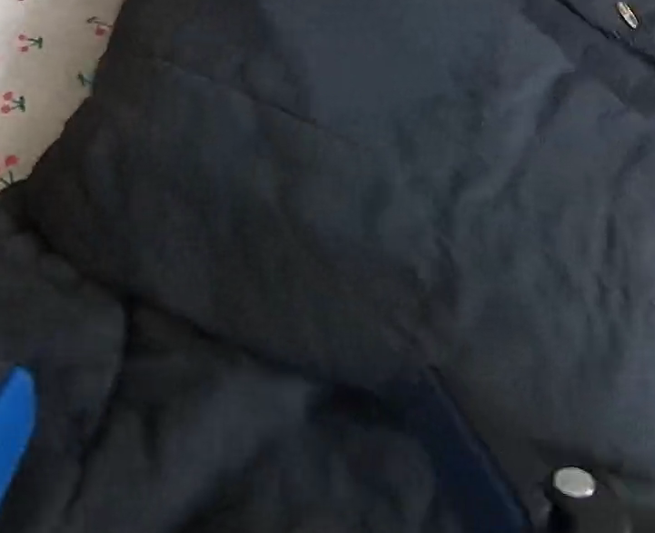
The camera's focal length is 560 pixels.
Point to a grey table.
not in the image

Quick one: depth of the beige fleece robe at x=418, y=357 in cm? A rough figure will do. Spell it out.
not in frame

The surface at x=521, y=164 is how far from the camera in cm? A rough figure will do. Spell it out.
twenty-two centimetres

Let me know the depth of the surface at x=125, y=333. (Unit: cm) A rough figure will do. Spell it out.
fifteen centimetres

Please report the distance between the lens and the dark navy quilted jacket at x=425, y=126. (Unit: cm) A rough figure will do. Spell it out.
twenty centimetres

